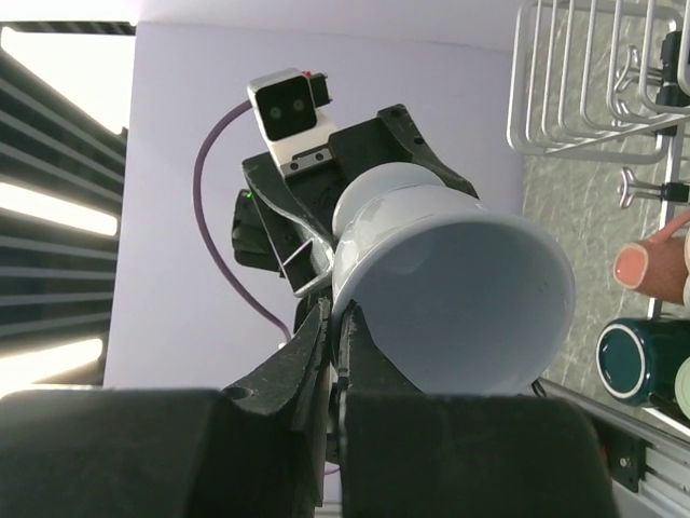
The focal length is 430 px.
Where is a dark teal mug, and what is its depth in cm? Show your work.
Location: (640, 351)
Endpoints: (643, 318), (643, 405)
Apparent span = 405 - 318 = 87 px
True span ~ 7.7 cm
Distance = focal length * true span / apparent span = 430 * 7.7 / 87 = 38.1 cm
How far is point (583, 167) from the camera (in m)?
0.702
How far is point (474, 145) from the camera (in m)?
0.950
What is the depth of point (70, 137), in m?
2.390
